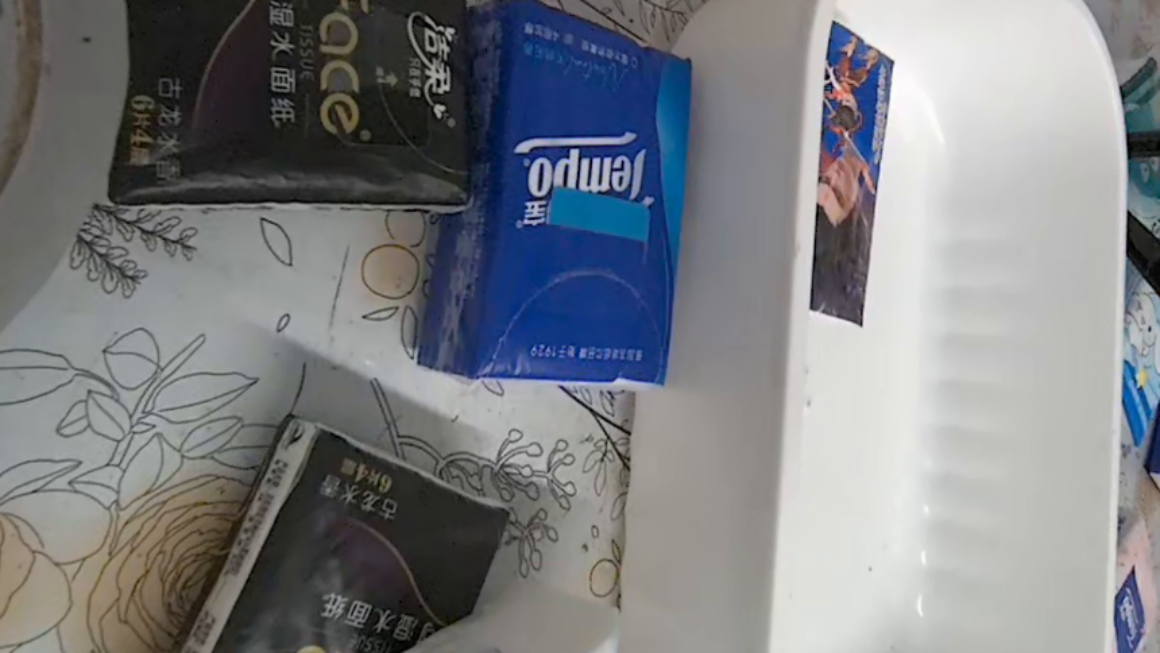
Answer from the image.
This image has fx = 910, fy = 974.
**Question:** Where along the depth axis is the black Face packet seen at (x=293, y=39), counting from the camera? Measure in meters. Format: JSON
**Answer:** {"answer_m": 0.16}

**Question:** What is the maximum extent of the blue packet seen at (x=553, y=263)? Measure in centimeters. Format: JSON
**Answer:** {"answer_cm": 7}

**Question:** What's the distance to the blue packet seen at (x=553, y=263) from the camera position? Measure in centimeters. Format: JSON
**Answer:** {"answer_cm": 19}

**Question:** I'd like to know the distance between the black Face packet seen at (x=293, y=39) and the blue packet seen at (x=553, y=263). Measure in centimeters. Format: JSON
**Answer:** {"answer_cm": 6}

